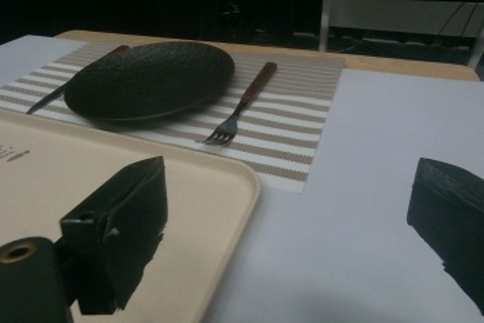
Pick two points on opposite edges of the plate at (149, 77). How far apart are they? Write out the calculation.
Physical size ≈ 20.6 cm
Opposite edges: (62, 90), (232, 73)
Size in the image = √((232 - 62)² + (90 - 73)²) = 171 px
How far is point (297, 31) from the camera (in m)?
2.150
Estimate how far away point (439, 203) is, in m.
0.080
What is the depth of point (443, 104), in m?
0.337
